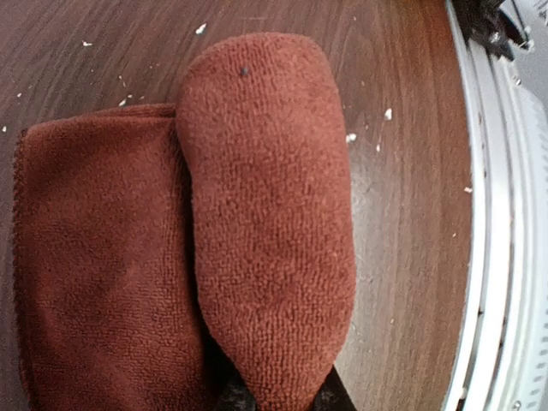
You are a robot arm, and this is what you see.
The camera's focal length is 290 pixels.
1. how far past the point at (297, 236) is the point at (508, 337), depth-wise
70 mm
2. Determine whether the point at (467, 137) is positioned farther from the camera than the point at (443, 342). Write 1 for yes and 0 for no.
1
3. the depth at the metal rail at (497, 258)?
148 mm
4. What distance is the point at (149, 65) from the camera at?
125 mm
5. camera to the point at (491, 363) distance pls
134 mm
